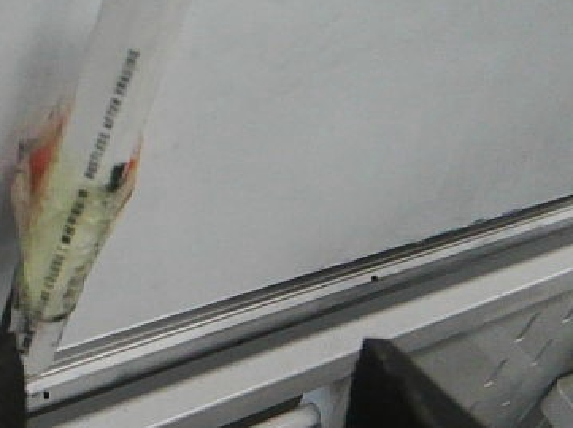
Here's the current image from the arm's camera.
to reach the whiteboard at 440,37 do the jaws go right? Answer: yes
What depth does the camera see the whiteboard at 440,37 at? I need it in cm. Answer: 22.1
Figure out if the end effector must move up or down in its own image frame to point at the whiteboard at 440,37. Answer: up
